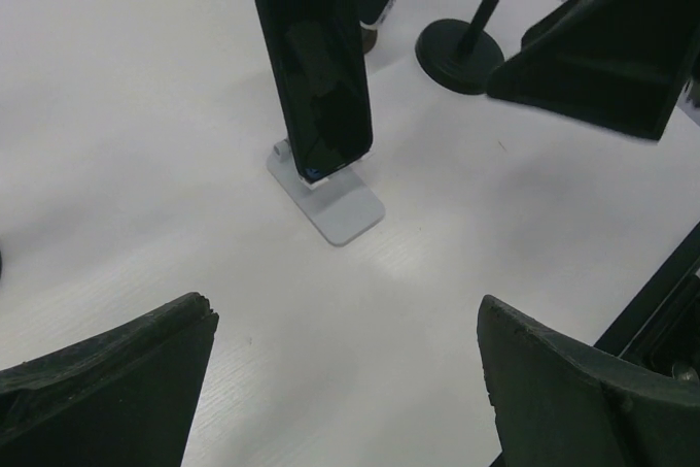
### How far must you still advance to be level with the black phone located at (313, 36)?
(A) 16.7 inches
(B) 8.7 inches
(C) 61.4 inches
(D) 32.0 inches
B

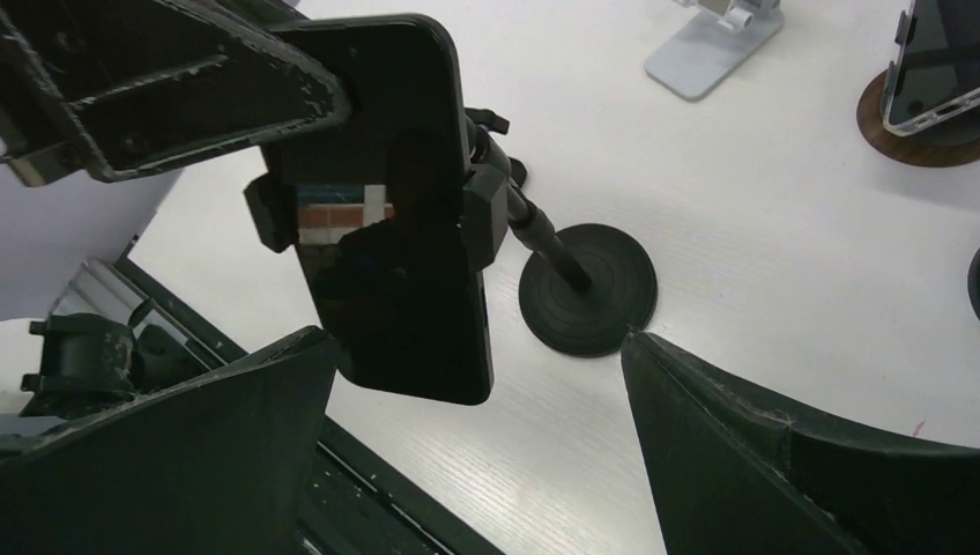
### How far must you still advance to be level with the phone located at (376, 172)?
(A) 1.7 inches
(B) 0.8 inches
A

